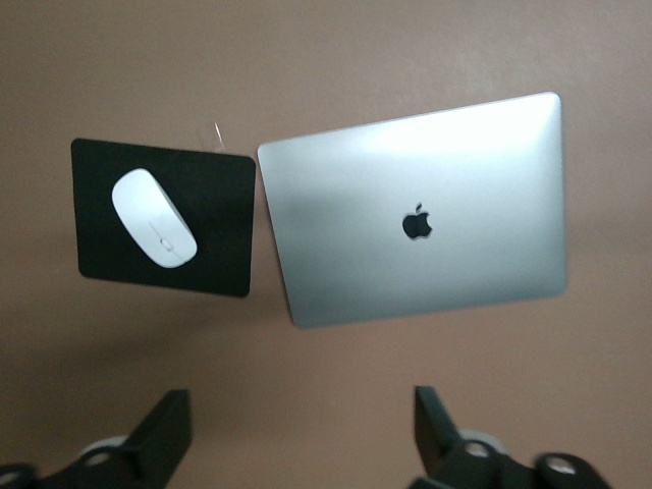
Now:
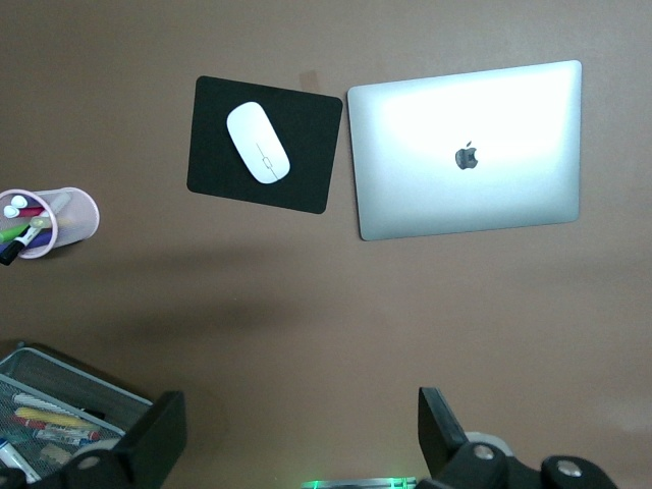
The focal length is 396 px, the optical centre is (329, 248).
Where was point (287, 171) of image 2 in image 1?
[195, 252]
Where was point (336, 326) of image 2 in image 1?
[277, 423]
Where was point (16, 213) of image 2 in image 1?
out of view
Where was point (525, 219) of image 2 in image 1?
[497, 295]
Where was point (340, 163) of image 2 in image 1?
[260, 237]
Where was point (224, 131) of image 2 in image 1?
[111, 208]
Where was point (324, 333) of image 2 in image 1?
[263, 431]
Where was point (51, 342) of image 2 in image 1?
out of view
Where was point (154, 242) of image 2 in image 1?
[51, 337]
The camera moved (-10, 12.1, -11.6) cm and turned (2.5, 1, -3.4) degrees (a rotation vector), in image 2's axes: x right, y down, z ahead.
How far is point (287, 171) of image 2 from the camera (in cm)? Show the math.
In image 1: (195, 252)
Lens distortion: small
Corrected for the turn = (195, 252) rotated by (-2.5, -1, 3.4) degrees = (187, 261)
Shift in x = 187 - 287 = -100 px
Pixels from centre = 187 - 329 = -142 px
Depth = (focal length · move right - pixels from centre · move ahead) / shift = (396 · (-10) - (-142) · (-11.6)) / (-100) = (-3960 - 1647.2) / (-100) = -5607.2 / (-100) = 56.1 cm
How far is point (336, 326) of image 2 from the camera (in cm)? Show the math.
In image 1: (277, 423)
Lens distortion: small
Corrected for the turn = (277, 423) rotated by (-2.5, -1, 3.4) degrees = (258, 441)
Shift in y = 441 - 326 = 115 px
Pixels from centre = 441 - 248 = 193 px
Depth = (focal length · move down - pixels from centre · move ahead) / shift = (396 · 12.1 - 193 · (-11.6)) / 115 = (4791.6 - (-2238.8)) / 115 = 7030.4 / 115 = 61.1 cm
